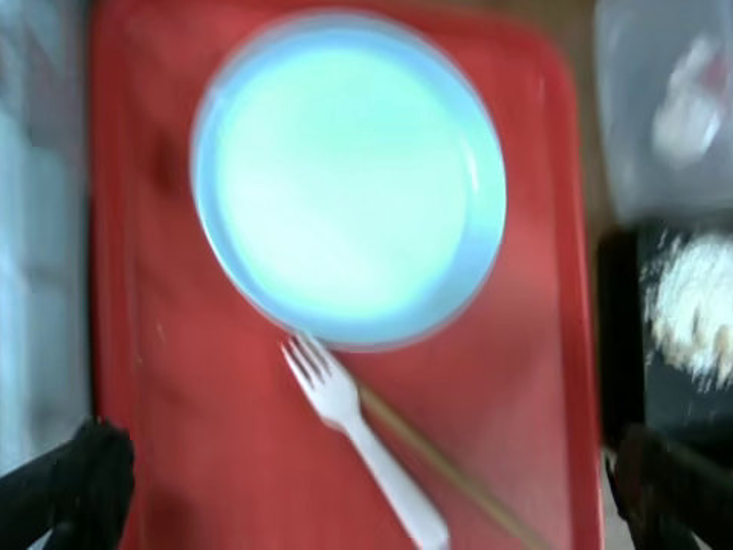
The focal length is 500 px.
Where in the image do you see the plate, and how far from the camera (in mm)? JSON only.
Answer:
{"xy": [347, 176], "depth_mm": 294}

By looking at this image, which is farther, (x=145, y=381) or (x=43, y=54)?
(x=145, y=381)

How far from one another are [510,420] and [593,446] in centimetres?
6.2

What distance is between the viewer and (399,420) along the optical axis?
0.297 m

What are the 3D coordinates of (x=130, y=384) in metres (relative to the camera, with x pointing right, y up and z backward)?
(-0.118, -0.055, -0.248)

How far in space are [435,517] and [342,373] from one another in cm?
10.7

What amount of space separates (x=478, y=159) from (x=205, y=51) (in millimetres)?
173

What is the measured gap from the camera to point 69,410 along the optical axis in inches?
8.06

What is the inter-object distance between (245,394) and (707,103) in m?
0.321

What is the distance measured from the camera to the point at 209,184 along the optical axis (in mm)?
266

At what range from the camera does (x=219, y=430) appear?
26.2 cm

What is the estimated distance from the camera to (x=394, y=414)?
29.6cm

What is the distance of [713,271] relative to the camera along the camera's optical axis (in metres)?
0.394

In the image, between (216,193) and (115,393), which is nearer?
(115,393)

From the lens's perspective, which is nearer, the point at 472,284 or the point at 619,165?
the point at 472,284

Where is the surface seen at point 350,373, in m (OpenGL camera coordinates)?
(-0.009, -0.057, -0.286)

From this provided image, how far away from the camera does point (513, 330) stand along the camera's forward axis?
1.080ft

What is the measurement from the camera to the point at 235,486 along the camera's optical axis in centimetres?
26.3
